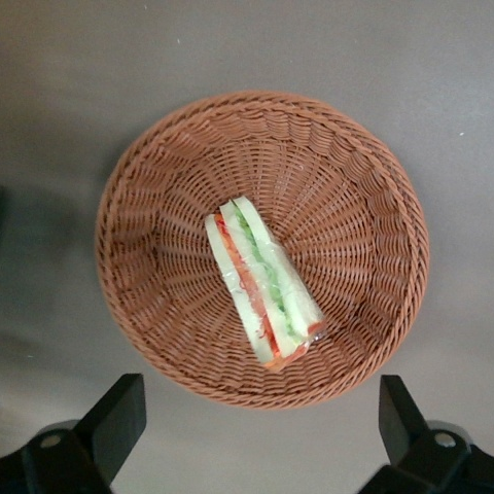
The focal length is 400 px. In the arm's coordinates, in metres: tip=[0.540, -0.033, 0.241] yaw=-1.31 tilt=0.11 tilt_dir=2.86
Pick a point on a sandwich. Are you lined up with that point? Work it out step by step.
Sandwich: pixel (260, 284)
Where the gripper would land: (291, 258)
Gap right in the image ≈ -0.022 m
Gap up in the image ≈ -0.012 m
Image right, in the arm's axes = (cos(yaw), sin(yaw)) = (cos(-1.31), sin(-1.31)) = (0.258, -0.966)
Image up, in the arm's axes = (-sin(yaw), cos(yaw)) = (0.966, 0.258)
Move = gap right · image right + gap up · image up = -0.022 · (0.258, -0.966) + (-0.012) · (0.966, 0.258) = (-0.017, 0.018) m
Goal = tip + move = (0.540, -0.033) + (-0.017, 0.018) = (0.523, -0.015) m
Length of the move = √((-0.017)² + 0.018²) = 0.025 m
Lined up (within 0.02 m)? 0.025 ≥ 0.02, so no
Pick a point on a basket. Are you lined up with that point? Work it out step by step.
Basket: pixel (157, 184)
Where the gripper would land: (291, 258)
Gap right in the image ≈ -0.124 m
Gap up in the image ≈ 0.060 m
Image right, in the arm's axes = (cos(yaw), sin(yaw)) = (cos(-1.31), sin(-1.31)) = (0.258, -0.966)
Image up, in the arm's axes = (-sin(yaw), cos(yaw)) = (0.966, 0.258)
Move = gap right · image right + gap up · image up = -0.124 · (0.258, -0.966) + 0.060 · (0.966, 0.258) = (0.026, 0.135) m
Goal = tip + move = (0.540, -0.033) + (0.026, 0.135) = (0.566, 0.102) m
Length of the move = √(0.026² + 0.135²) = 0.137 m
Lined up (within 0.02 m)? 0.137 ≥ 0.02, so no
